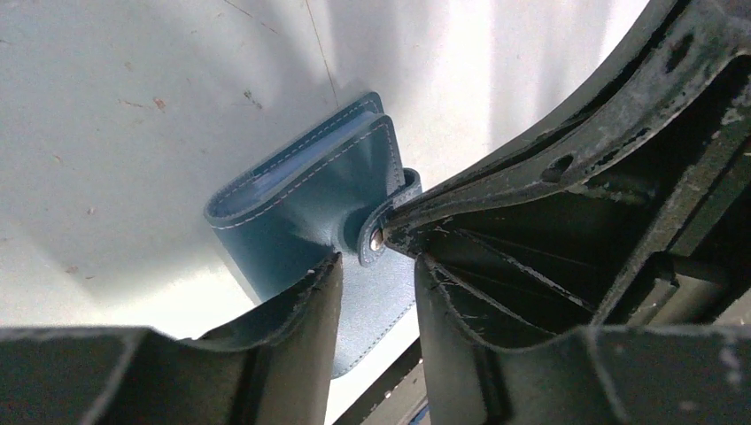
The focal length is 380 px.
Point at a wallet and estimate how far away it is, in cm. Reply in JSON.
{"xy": [304, 208], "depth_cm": 12.8}
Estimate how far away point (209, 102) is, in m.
0.11
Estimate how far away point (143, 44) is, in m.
0.09
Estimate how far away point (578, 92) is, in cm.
11.5
